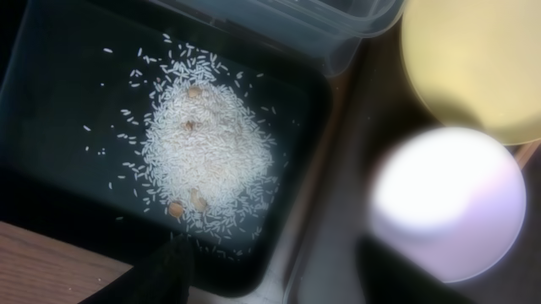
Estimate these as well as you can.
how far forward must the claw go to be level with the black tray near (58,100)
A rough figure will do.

roughly 156 mm

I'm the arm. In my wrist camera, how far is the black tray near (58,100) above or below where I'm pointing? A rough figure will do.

10 mm up

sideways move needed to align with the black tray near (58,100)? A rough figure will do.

181 mm to the left

